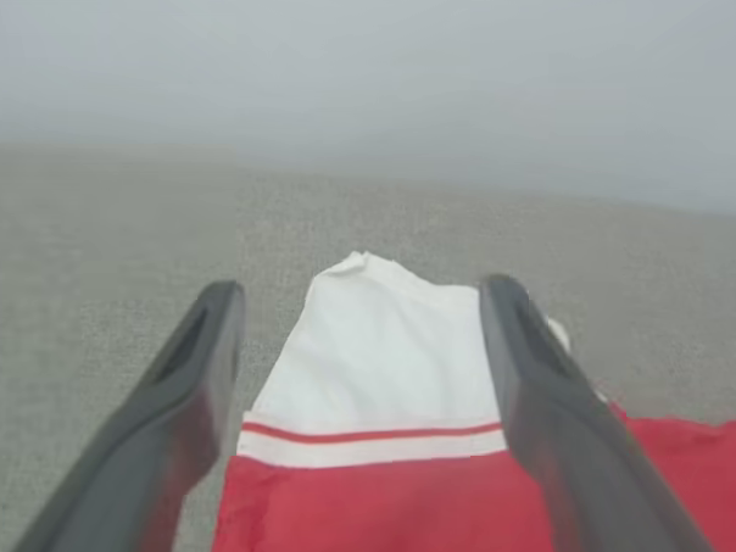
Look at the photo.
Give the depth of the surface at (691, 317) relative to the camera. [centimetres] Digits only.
34.8
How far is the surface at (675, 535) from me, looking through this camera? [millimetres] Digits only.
61
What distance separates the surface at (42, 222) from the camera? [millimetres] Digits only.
350
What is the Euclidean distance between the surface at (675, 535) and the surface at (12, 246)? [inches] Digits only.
14.0
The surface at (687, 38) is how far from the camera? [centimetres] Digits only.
51.5
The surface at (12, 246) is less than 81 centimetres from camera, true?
Yep.
